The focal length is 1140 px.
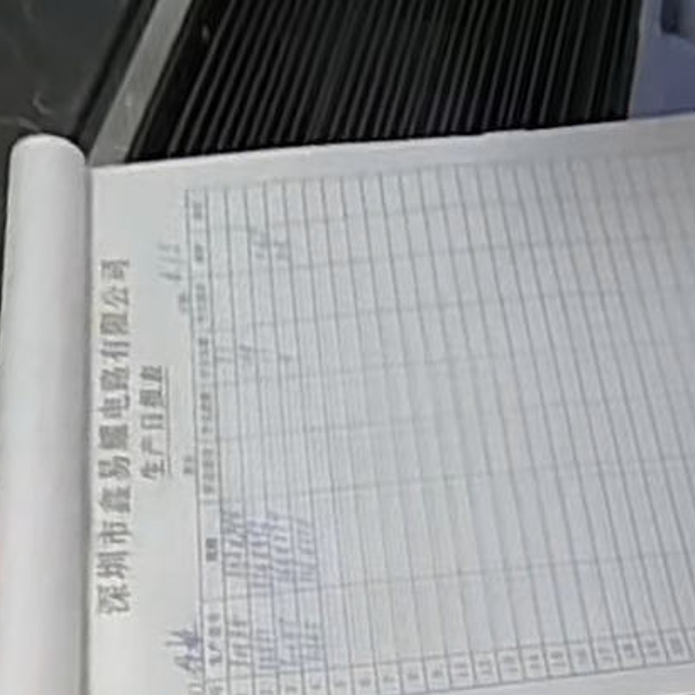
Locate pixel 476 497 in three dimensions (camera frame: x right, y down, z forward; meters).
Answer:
(0.038, 0.045, 0.335)

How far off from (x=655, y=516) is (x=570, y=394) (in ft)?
0.156

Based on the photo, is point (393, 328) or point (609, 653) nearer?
point (609, 653)

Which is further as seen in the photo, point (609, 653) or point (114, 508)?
point (114, 508)

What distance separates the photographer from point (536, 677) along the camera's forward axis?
29.9cm

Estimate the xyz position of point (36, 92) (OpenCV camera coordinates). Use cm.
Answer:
(-11.9, -9.6, 46.4)

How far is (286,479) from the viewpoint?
0.342m

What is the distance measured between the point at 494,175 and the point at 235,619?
18.6 cm

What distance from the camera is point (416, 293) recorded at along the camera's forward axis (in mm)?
380

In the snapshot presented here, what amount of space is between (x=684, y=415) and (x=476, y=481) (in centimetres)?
7.1

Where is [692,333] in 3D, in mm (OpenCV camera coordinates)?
(113, -4, 370)

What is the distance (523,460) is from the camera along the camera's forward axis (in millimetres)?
342

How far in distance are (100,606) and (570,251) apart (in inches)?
7.59

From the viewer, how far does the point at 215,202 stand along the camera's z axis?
1.339 ft

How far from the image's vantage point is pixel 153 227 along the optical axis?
0.402 metres

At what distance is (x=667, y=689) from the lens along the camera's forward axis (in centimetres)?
29.2

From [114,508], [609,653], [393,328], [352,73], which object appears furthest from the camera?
[352,73]

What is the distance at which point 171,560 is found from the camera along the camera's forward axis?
32.6cm

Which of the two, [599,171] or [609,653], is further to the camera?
[599,171]

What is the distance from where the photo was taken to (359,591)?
31.8 centimetres

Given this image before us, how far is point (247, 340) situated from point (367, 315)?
4.0 cm

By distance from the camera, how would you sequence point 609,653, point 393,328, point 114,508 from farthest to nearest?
point 393,328 > point 114,508 > point 609,653

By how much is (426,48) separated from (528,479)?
282 mm
